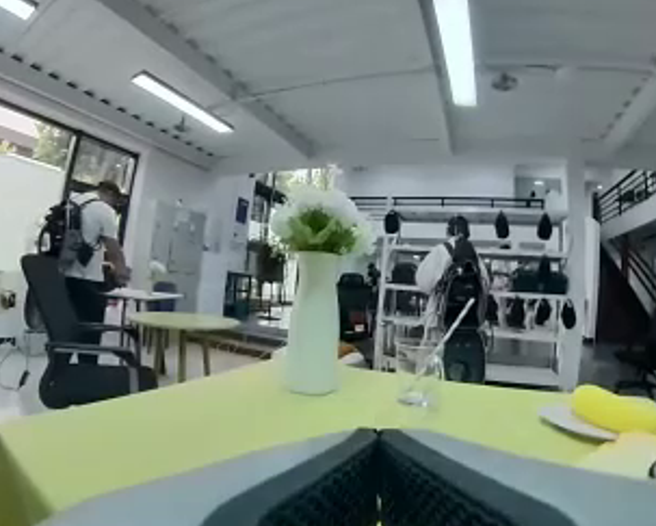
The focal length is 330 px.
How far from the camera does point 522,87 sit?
2.49 meters

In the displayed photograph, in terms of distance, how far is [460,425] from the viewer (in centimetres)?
39.1

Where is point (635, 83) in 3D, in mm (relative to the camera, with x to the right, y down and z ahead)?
(2622, -1633, 1910)

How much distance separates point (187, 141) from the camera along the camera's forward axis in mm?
4664

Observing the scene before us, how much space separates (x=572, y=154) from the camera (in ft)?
10.18

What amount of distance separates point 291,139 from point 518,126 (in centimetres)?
277.4

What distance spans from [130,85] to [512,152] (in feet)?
14.64

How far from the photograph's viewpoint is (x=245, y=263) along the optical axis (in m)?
5.60

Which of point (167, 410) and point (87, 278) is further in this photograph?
point (87, 278)

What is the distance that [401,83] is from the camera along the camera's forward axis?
2.81m

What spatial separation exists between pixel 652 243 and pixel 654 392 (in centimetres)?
463.4

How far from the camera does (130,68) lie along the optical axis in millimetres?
2896

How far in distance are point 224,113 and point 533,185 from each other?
510.7 centimetres

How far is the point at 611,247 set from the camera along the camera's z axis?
19.264ft

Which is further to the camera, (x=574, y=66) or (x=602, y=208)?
(x=602, y=208)

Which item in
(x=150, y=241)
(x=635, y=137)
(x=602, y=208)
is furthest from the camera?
(x=602, y=208)

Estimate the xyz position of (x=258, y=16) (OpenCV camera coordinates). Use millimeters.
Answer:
(-574, -1868, 2168)

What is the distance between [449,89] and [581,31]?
4.174ft

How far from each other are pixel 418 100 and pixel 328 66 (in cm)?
99.2

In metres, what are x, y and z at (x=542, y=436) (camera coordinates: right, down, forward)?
(0.274, 0.229, 0.339)

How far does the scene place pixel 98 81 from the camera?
10.189 feet

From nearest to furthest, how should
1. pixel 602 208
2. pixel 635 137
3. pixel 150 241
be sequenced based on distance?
pixel 635 137, pixel 150 241, pixel 602 208

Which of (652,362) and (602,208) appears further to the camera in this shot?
(602,208)
